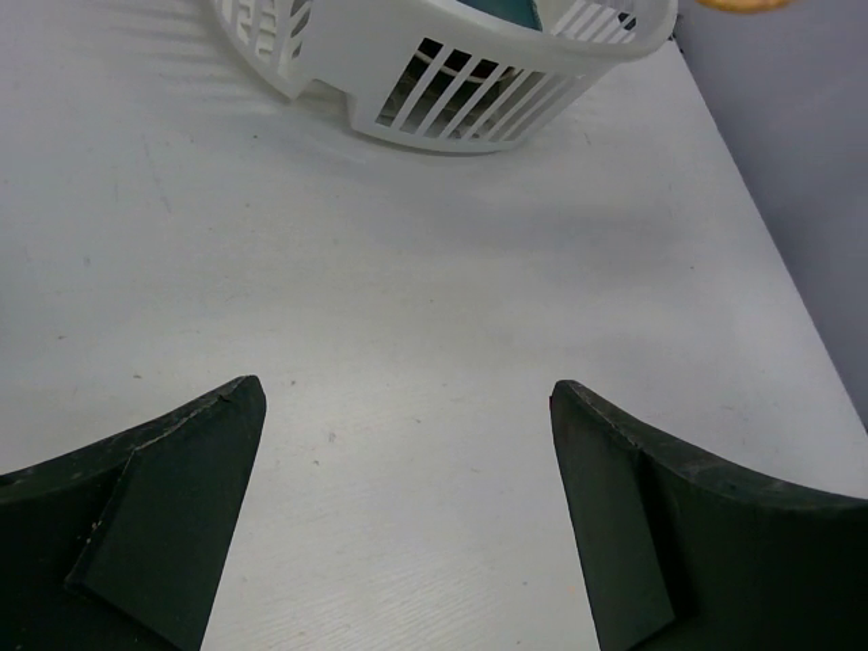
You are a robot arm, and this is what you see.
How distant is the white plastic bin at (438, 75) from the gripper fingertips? Close to 0.322 m.
